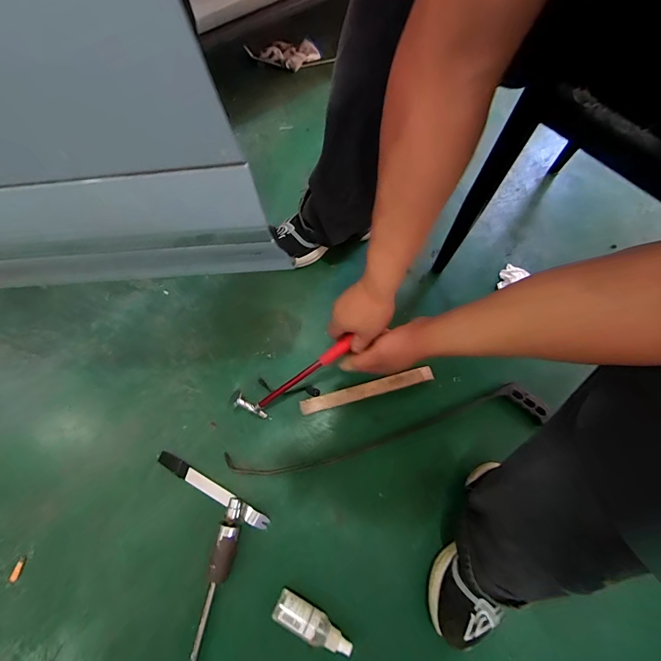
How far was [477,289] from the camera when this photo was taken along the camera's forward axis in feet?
2.687

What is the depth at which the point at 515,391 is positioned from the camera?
703mm

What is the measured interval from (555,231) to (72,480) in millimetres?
1183

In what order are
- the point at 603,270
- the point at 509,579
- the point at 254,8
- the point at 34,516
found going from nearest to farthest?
1. the point at 603,270
2. the point at 509,579
3. the point at 34,516
4. the point at 254,8

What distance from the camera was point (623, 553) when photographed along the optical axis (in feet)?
1.346

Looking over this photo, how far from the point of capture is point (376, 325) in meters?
0.492

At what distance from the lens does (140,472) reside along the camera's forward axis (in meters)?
0.645

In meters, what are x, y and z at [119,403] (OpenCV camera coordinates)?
(-0.423, 0.146, 0.686)

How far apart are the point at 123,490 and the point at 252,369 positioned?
1.048ft

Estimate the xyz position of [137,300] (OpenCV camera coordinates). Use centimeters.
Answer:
(-43.2, -6.7, 76.4)

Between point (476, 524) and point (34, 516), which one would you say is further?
point (34, 516)

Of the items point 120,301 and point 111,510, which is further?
point 120,301

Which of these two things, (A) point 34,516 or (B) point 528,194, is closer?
(A) point 34,516

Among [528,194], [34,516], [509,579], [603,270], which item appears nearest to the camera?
[603,270]

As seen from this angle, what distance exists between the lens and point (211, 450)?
0.670m

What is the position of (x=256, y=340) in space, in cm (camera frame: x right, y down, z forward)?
(-16.1, 2.1, 74.5)

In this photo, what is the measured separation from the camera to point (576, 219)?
2.804 feet

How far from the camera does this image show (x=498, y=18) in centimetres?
24.0

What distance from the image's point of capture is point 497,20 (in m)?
0.241

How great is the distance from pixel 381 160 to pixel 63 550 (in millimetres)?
796

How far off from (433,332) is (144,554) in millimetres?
630

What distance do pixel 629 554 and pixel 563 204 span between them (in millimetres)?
795

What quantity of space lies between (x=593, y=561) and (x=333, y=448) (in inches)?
15.91
